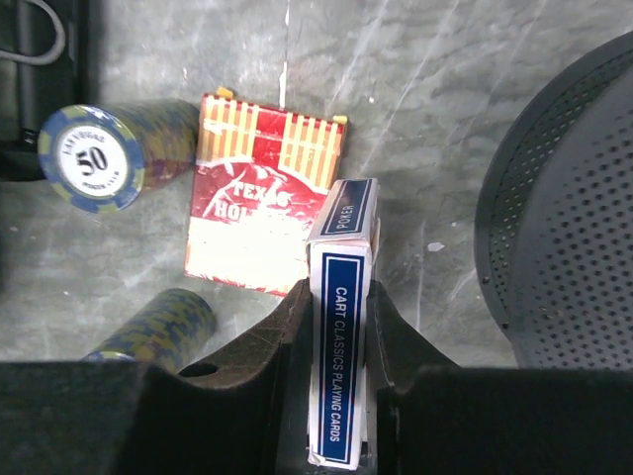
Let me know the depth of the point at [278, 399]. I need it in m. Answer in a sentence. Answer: The z-distance from the camera to the point at [278, 399] is 0.067 meters.
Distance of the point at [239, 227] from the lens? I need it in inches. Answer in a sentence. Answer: From where the picture was taken, the point at [239, 227] is about 8.4 inches away.
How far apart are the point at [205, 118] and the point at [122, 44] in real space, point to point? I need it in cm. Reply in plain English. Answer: Straight-line distance, the point at [205, 118] to the point at [122, 44]: 6.1 centimeters.
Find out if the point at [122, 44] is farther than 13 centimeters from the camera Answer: Yes.
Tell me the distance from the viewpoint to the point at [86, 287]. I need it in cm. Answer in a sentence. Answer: Measured from the camera, the point at [86, 287] is 26.2 centimeters away.
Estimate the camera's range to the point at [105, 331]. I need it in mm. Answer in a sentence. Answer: The point at [105, 331] sits 270 millimeters from the camera.
